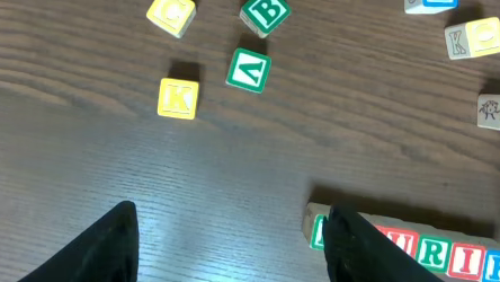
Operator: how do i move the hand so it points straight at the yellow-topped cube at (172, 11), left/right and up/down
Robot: 0.04 metres left and 0.00 metres up.
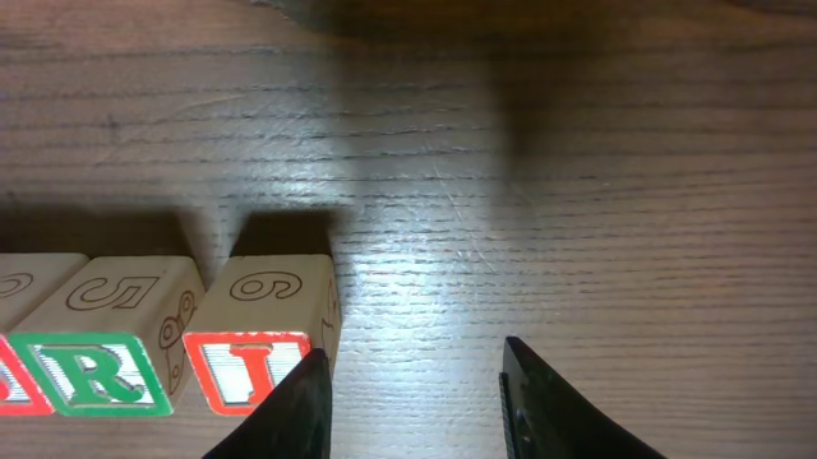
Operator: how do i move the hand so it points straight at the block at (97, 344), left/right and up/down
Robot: 0.07 metres left and 0.01 metres up.
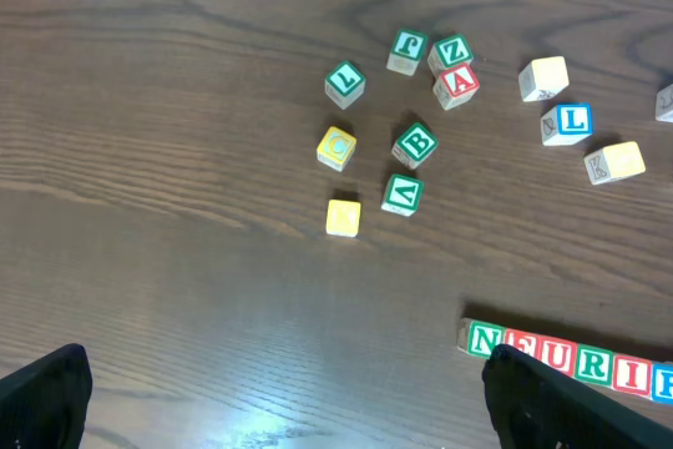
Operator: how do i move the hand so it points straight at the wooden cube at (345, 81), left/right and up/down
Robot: 0.06 metres right and 0.02 metres up.
